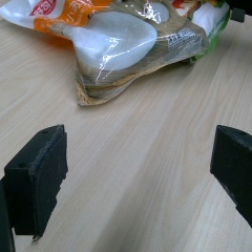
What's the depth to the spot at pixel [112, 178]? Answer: Maybe 16.5 centimetres.
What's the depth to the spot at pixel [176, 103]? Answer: Maybe 22.3 centimetres.
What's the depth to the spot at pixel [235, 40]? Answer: Maybe 31.9 centimetres.
